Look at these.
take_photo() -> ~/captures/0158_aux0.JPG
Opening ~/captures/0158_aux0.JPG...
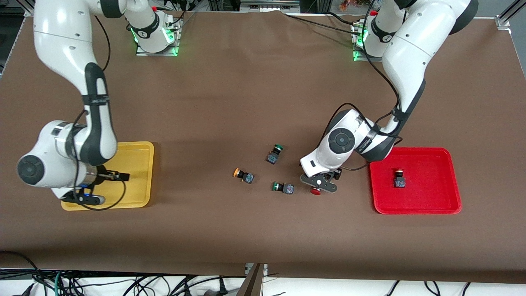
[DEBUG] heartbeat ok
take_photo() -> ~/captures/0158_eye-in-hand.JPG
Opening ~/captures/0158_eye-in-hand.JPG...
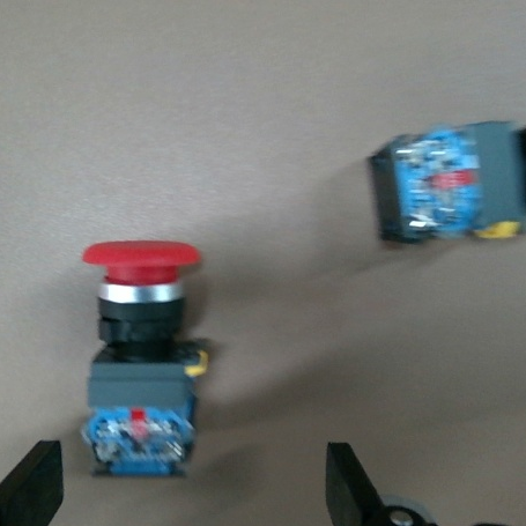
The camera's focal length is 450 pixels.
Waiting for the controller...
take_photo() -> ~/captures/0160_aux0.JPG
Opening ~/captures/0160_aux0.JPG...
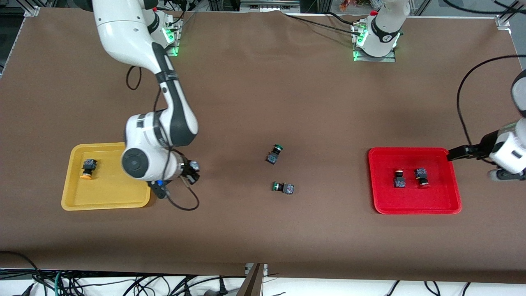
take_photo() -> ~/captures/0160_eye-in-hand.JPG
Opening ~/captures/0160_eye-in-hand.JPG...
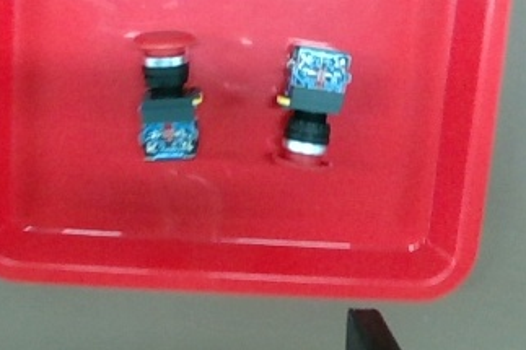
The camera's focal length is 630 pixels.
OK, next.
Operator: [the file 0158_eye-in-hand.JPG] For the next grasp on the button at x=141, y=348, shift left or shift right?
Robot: left
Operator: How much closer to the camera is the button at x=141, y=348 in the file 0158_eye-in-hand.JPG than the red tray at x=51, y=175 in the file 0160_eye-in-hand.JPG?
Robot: 10.6 inches
